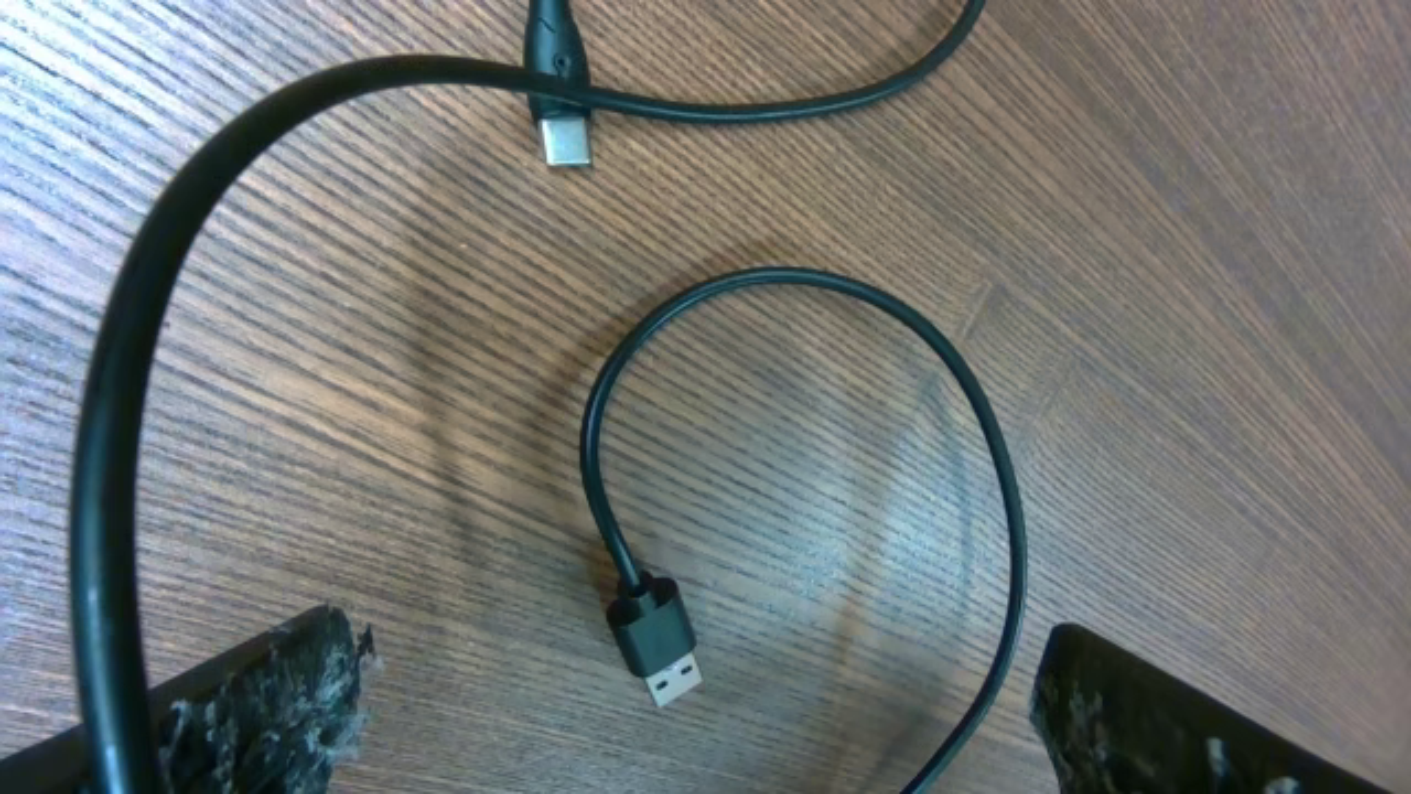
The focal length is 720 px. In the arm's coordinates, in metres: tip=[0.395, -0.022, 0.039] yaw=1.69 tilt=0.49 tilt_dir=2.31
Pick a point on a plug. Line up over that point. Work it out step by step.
Plug: pixel (649, 618)
Where the gripper would land: (603, 532)
Error right in the image ≈ 0.008 m
Error up in the image ≈ -0.018 m
Image right, in the arm's axes = (cos(yaw), sin(yaw)) = (cos(1.69), sin(1.69)) = (-0.119, 0.993)
Image up, in the arm's axes = (-sin(yaw), cos(yaw)) = (-0.993, -0.119)
Move = error right × image right + error up × image up = 0.008 × (-0.119, 0.993) + (-0.018) × (-0.993, -0.119) = (0.017, 0.010) m
Target = tip + move = (0.395, -0.022) + (0.017, 0.010) = (0.412, -0.012) m
Distance to move = √(0.017² + 0.010²) = 0.01972 m
Lined up before the move (within 0.02 m)? 0.01972 < 0.02, so yes
